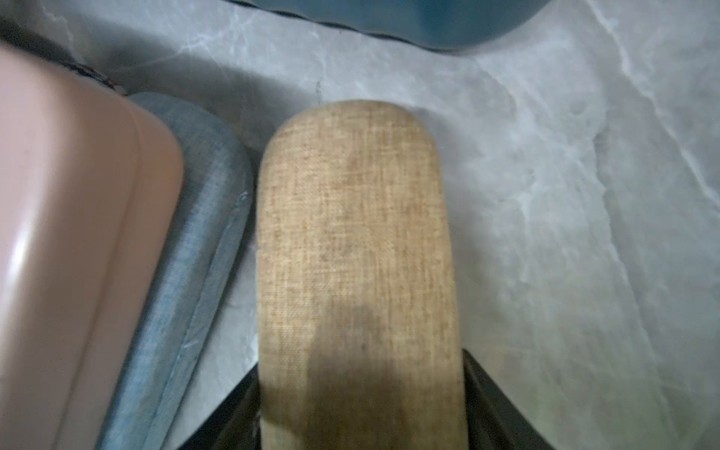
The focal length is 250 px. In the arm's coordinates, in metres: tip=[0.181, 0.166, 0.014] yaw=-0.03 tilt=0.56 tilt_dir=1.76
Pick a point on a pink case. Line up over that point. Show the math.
Pink case: pixel (91, 158)
Going straight down, the gripper lands at: (363, 358)
Error right in the image ~ -0.047 m
Error up in the image ~ 0.059 m
Image right, in the arm's axes = (cos(yaw), sin(yaw)) = (cos(-0.03), sin(-0.03)) = (1.000, -0.030)
Image up, in the arm's axes = (-sin(yaw), cos(yaw)) = (0.030, 1.000)
Move = error right * image right + error up * image up = -0.047 * (1.000, -0.030) + 0.059 * (0.030, 1.000) = (-0.045, 0.060) m
New position = tip + move = (0.181, 0.166) + (-0.045, 0.060) = (0.136, 0.226) m
Length of the move = sqrt((-0.045)**2 + 0.060**2) = 0.075 m
Lined up before the move (within 0.02 m)? 0.075 >= 0.02, so no
